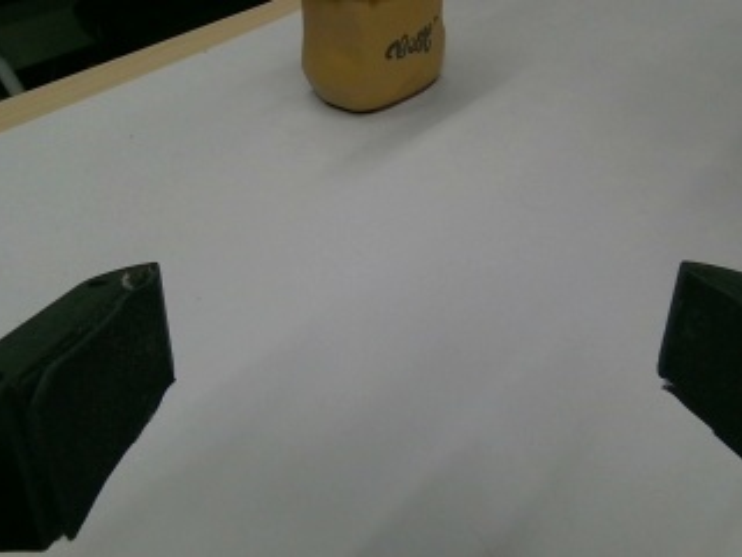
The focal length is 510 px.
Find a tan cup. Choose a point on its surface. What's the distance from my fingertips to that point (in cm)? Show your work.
Where the fingertips would meet: at (425, 287), depth ≈ 11.2 cm
Tan cup: at (374, 40), depth ≈ 25.8 cm
Forward = object depth - fingertip depth = 25.8 - 11.2 = 14.6 cm
Right of the fingertips ≈ -1.3 cm
Down from the fingertips ≈ -12.4 cm
Straight-line distance = √(forward² + right² + down²) = √(14.6² + (-1.3)² + (-12.4)²) = 19.2 cm
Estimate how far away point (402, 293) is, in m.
0.19
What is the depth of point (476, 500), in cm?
14.0
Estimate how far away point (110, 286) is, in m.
0.08
